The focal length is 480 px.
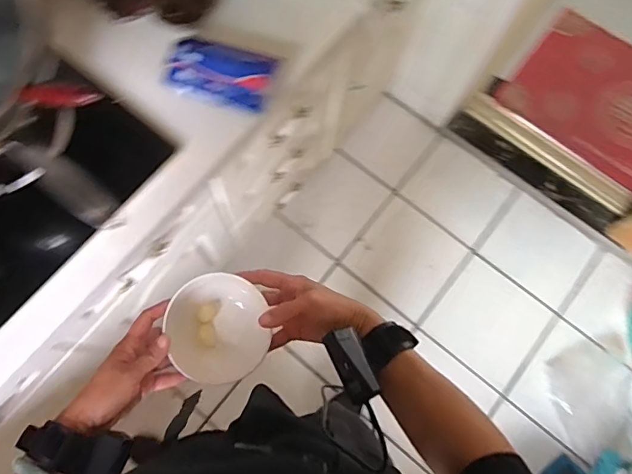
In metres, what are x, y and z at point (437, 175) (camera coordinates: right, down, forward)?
(0.393, -0.202, 1.602)

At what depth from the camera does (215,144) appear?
735mm

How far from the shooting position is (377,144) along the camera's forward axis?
1592mm

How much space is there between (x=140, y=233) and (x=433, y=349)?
3.288 ft

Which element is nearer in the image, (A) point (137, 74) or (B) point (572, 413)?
(A) point (137, 74)

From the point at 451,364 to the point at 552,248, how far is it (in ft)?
1.603

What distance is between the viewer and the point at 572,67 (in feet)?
5.331

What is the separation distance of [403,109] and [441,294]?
0.599 meters

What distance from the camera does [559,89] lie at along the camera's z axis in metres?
1.634

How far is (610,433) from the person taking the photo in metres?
1.373

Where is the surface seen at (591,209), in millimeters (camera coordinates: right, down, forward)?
(841, -87, 1550)

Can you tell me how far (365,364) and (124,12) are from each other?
707 millimetres

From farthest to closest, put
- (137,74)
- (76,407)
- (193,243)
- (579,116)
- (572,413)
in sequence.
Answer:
(579,116) > (572,413) > (193,243) > (137,74) > (76,407)

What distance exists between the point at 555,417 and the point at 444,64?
1.040m

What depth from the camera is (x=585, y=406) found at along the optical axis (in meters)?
1.397

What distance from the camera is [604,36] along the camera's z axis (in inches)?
64.39

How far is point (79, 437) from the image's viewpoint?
0.454 metres

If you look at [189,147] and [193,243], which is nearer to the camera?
[189,147]

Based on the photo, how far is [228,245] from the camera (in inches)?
47.48

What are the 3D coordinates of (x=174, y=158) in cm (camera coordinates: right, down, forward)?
(-22.1, -12.2, 72.1)

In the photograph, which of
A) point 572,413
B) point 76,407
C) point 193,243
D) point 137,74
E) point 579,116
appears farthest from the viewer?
point 579,116

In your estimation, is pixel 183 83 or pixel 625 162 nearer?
pixel 183 83

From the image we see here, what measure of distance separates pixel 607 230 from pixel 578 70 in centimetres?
52.7
